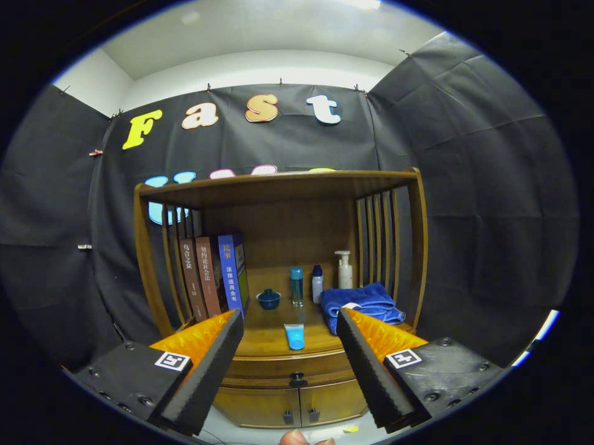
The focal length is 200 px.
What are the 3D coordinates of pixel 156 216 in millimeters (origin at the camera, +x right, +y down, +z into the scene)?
(-725, -47, 873)

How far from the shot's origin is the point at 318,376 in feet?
1.007

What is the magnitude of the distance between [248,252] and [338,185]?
0.390m

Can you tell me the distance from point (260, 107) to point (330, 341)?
1.321 meters

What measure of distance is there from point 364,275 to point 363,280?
18 millimetres

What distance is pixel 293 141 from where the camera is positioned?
103.6 cm

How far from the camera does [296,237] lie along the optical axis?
66.2cm

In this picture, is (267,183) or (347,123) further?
(347,123)

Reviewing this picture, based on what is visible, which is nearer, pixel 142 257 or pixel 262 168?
pixel 142 257

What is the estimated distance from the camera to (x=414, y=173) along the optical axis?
1.129 feet

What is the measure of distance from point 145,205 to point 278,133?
0.920 meters

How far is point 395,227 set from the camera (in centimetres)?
43.3

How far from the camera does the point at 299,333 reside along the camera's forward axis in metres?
0.379

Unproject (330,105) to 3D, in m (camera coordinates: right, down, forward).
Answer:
(0.225, -0.870, 1.091)

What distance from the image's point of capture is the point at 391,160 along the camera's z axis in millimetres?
1055

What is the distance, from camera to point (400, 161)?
1018mm

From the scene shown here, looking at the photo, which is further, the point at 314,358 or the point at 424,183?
the point at 424,183

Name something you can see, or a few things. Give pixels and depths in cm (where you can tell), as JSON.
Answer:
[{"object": "white pump bottle", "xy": [344, 270], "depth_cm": 58.0}, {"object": "small dark round knob", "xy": [296, 379]}, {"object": "small square black-and-white marker", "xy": [172, 361], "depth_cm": 5.3}, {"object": "countertop", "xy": [265, 340], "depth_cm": 37.4}, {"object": "lid", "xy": [268, 299], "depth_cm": 53.0}, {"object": "clear blue-green bottle", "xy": [296, 286]}]
